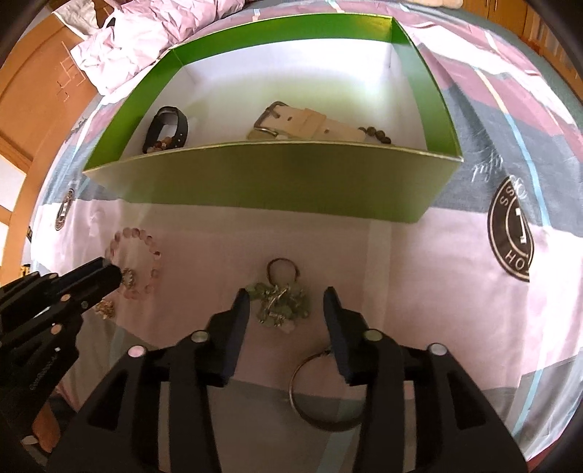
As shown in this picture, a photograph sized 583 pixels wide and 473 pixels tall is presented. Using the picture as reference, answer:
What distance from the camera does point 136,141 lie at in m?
0.186

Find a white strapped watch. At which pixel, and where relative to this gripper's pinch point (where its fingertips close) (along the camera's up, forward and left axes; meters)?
(310, 121), offset (0.095, -0.026, -0.010)

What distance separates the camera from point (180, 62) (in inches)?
8.10

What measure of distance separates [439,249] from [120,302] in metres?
0.266

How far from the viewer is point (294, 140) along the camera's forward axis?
84mm

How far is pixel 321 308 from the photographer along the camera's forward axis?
130 mm

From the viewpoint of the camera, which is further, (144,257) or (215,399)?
(144,257)

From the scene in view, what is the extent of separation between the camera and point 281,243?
148 mm

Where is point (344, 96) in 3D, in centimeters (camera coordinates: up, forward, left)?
(13.5, 17.9, -5.4)

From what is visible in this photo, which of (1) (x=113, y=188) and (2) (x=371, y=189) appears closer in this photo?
(2) (x=371, y=189)

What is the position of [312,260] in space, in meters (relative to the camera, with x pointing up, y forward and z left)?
(-0.014, 0.140, -0.016)

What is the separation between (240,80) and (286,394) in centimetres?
31.7

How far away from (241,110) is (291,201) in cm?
13.4

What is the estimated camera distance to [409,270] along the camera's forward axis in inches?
4.92

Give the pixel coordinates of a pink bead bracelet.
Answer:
[134, 254]

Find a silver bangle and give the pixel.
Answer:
(321, 392)

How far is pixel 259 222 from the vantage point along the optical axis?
0.510 feet

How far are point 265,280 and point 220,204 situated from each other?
6.7cm

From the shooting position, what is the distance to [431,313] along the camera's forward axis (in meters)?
0.113

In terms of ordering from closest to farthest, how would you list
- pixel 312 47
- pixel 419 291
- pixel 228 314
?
pixel 228 314
pixel 419 291
pixel 312 47
